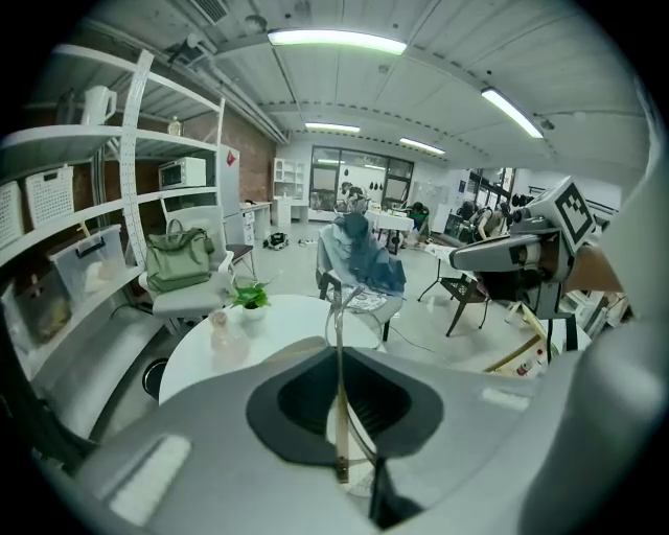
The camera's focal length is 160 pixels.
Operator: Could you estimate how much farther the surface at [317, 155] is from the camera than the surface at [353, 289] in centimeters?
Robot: 305 cm.
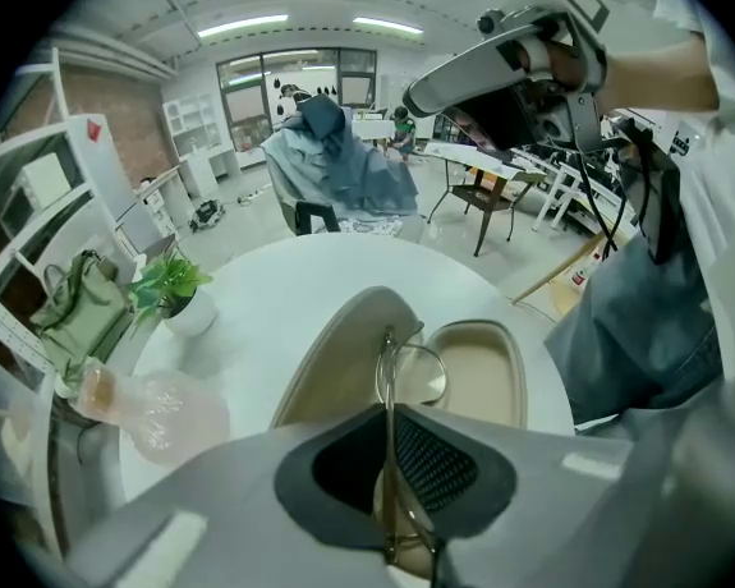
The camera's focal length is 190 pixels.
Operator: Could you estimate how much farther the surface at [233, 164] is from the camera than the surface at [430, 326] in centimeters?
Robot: 277 cm.
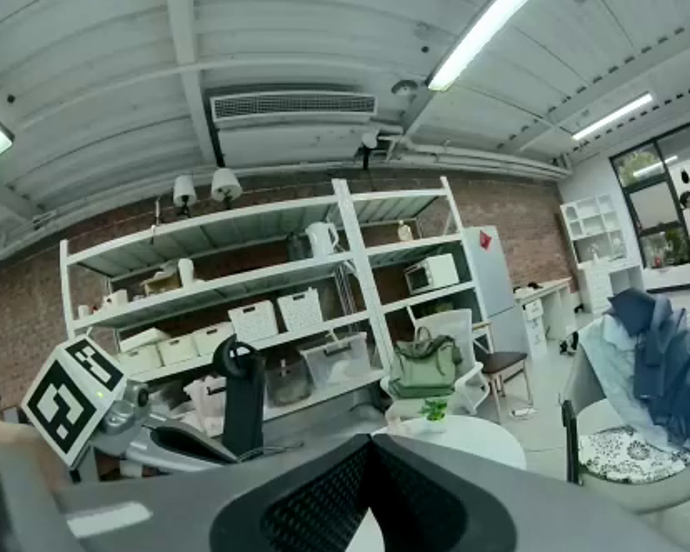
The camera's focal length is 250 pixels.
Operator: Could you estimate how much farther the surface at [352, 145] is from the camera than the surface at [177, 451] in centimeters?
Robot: 215 cm.
